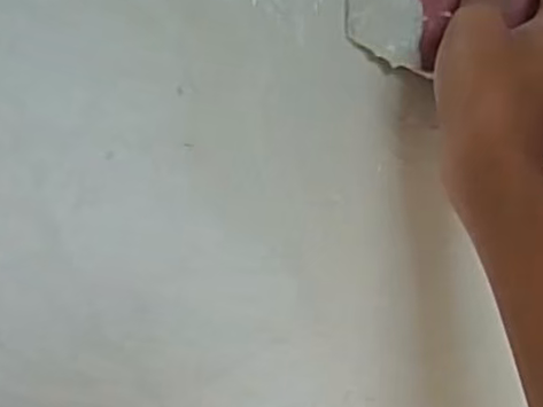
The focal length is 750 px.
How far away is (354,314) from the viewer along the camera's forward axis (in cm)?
38.7

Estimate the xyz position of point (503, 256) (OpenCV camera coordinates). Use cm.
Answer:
(9.5, 2.2, 29.8)

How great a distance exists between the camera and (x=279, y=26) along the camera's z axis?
0.368 meters

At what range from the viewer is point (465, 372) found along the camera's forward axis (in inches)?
15.85

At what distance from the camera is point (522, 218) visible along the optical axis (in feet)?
0.966

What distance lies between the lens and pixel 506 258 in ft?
0.973

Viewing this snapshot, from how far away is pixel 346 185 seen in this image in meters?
0.383

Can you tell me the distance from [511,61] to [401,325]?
0.496 feet

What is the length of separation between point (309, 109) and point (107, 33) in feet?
0.325

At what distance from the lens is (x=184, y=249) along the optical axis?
1.167 feet

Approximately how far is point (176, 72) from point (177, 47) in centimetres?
1.1

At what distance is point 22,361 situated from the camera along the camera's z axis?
0.333m

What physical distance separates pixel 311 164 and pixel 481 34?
0.104 meters

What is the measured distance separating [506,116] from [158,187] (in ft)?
0.518

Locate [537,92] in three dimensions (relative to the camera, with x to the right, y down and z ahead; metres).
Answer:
(0.117, -0.049, 0.318)

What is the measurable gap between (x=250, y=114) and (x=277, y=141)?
1.8 cm

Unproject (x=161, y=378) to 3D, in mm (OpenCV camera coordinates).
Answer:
(-49, 80, 351)

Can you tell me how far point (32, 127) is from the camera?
1.088 feet
